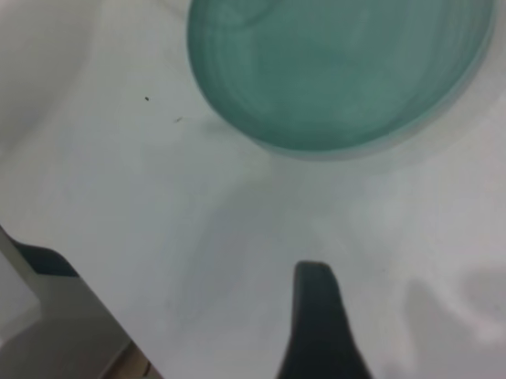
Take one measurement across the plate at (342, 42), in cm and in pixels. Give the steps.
True size ≈ 18.9 cm
Opposite edges: (187, 46), (483, 46)
Apparent size = 483 − 187 = 296 px
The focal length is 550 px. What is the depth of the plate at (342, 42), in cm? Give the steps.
Distance from the camera = focal length × true size ÷ apparent size = 550 × 18.9 ÷ 296 = 35.1 cm
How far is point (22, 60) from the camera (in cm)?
48.4
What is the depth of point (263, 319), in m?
0.35
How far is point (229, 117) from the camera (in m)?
0.38
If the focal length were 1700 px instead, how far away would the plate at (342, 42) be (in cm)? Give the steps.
Distance from the camera = focal length × true size ÷ apparent size = 1700 × 18.9 ÷ 296 = 108.5 cm
